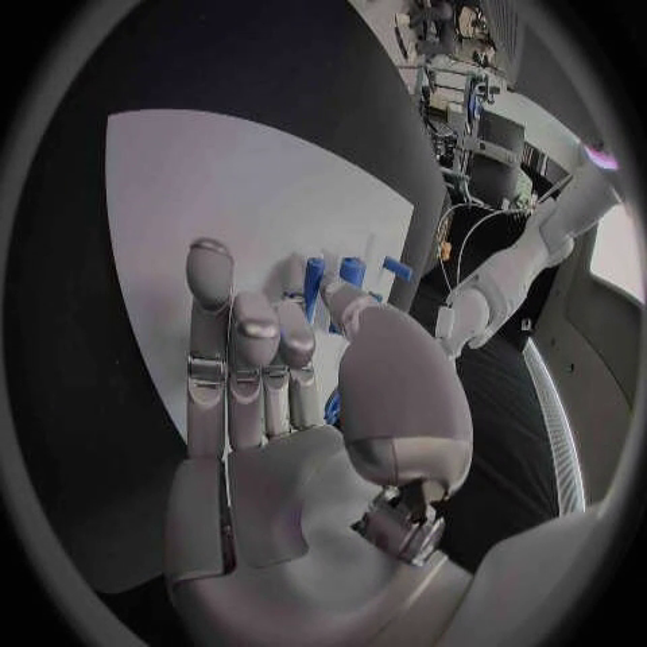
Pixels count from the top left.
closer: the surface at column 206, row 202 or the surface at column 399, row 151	The surface at column 206, row 202.
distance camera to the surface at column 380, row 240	9 inches.
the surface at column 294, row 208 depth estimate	5 inches.
